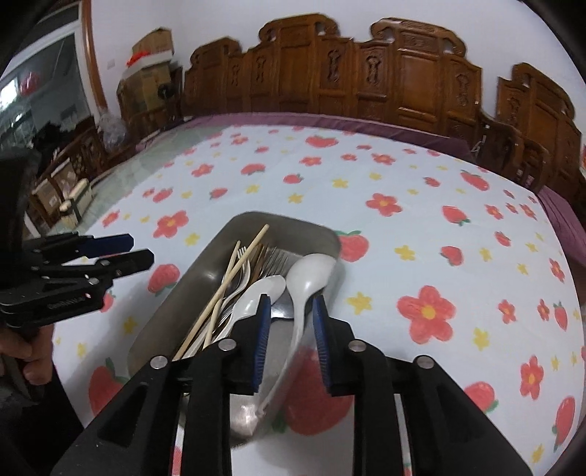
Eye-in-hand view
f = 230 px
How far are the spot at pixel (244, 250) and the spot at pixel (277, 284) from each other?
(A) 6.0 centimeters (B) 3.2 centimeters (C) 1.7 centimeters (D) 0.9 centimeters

(A)

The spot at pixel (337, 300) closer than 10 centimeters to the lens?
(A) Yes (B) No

(B)

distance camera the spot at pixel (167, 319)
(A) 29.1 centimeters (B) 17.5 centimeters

(B)

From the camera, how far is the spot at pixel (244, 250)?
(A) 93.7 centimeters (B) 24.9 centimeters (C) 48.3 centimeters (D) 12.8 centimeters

(B)

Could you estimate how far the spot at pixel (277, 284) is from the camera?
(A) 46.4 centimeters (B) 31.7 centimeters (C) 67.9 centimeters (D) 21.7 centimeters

(D)

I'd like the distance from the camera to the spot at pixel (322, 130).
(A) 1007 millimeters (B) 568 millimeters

(B)

